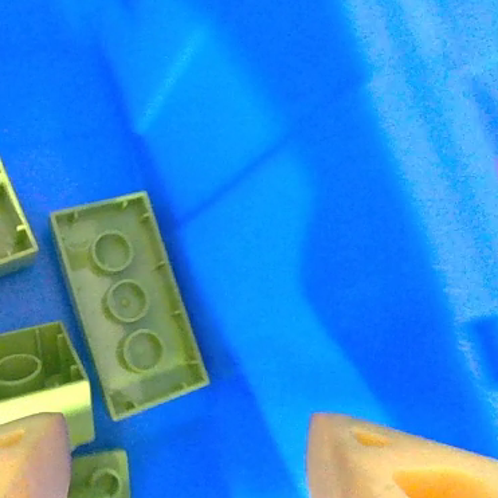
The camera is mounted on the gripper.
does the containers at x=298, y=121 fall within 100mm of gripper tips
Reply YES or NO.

YES.

